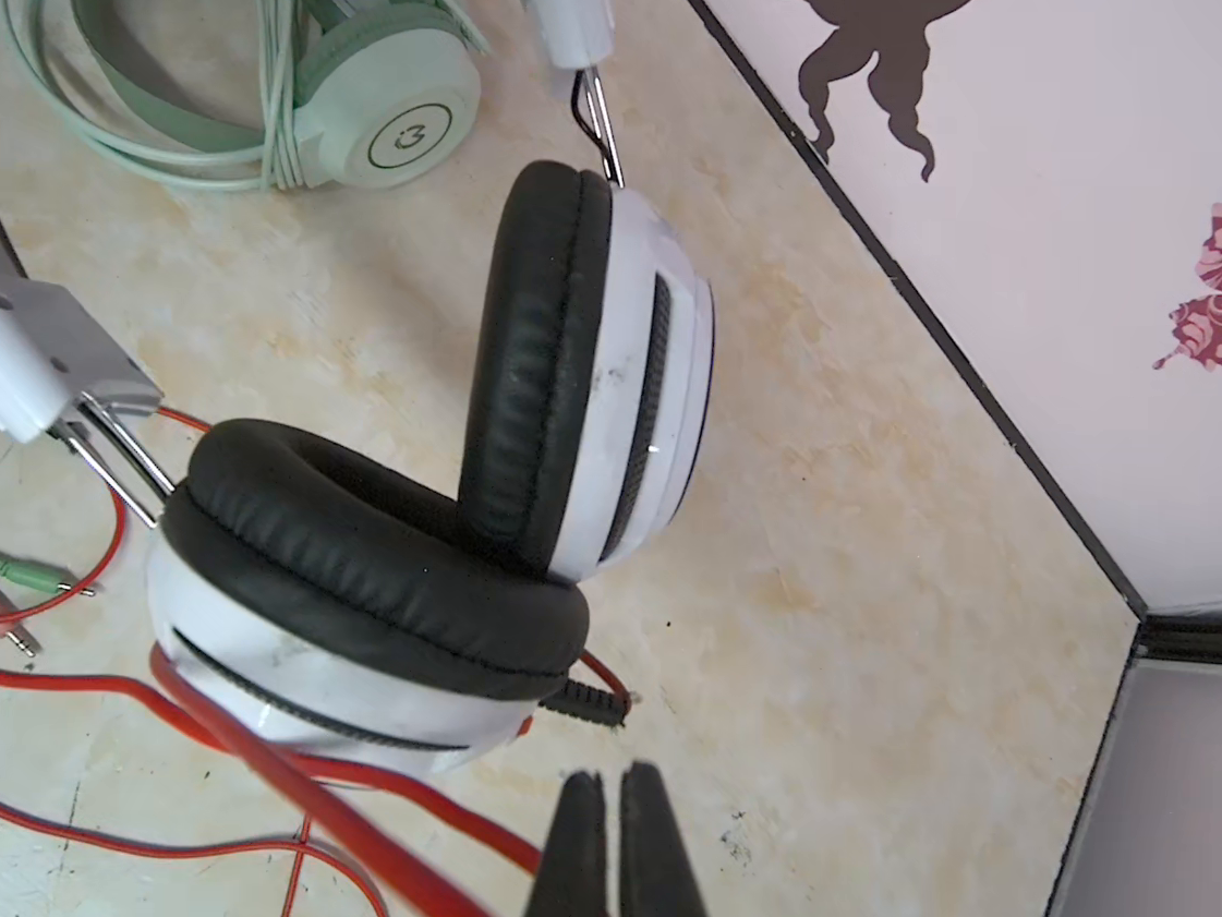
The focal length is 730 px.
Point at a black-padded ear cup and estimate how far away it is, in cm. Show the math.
Location: (326, 542)
Edge pixels: (186, 476), (572, 664)
Apparent size = √((572 - 186)² + (664 - 476)²) = 429 px
Physical size ≈ 9.5 cm
Depth = focal length × physical size / apparent size = 730 × 9.5 / 429 = 16.2 cm
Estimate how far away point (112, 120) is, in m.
0.387
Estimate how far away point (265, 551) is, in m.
0.153
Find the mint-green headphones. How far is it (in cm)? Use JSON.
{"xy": [370, 87], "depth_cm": 36.0}
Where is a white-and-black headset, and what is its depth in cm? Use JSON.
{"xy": [376, 615], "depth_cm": 15.3}
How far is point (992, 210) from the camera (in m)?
0.598
